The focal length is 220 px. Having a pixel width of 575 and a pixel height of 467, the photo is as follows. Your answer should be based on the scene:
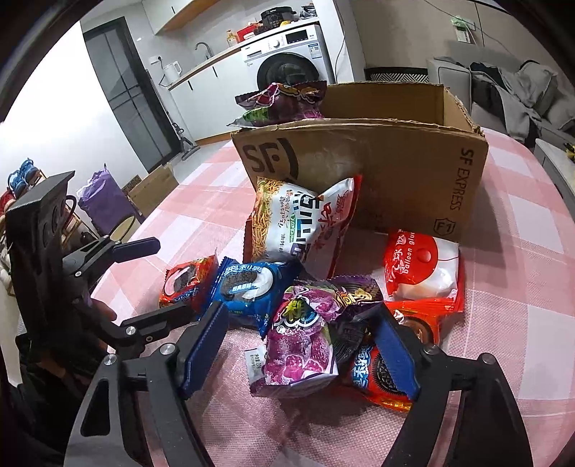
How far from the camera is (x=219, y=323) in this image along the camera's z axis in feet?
0.34

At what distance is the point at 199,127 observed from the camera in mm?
2537

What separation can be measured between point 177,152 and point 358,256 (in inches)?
131.38

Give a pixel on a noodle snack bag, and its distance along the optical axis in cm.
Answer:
[302, 219], 18.1 cm

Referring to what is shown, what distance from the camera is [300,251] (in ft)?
0.59

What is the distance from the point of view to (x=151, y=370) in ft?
0.20

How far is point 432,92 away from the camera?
20.5cm

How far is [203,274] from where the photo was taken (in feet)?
0.61

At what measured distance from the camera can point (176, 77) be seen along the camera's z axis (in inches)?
76.86

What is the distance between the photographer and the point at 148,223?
0.41 meters

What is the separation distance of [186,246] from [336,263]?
233 millimetres

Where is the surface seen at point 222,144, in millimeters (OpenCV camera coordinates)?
(-975, -1344, 2515)

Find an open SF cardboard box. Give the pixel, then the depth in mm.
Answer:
(395,162), 153 mm

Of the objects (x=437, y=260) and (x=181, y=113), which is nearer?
(x=437, y=260)

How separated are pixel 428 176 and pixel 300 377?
16.8 cm

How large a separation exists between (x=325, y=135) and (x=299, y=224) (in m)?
0.08

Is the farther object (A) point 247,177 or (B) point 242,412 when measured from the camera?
(A) point 247,177

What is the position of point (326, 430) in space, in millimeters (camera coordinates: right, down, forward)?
(21, 133, 120)

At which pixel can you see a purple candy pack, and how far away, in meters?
[302,341], 0.112 meters

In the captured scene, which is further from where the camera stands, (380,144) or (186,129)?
(186,129)
